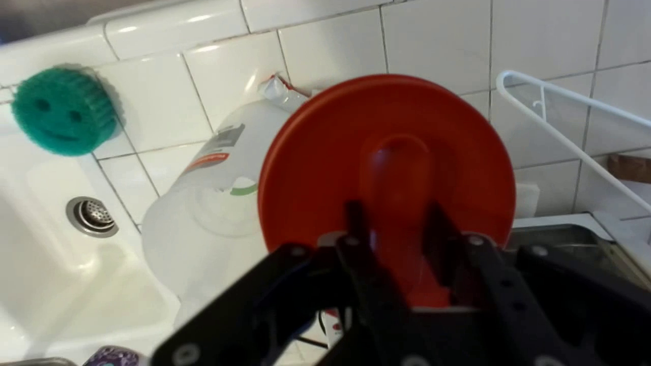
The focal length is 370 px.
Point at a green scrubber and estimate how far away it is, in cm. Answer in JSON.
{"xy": [63, 111], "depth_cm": 42.2}
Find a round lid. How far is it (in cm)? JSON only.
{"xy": [311, 163], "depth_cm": 15.7}
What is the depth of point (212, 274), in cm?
36.3
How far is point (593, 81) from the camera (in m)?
0.413
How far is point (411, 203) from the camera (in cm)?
15.6
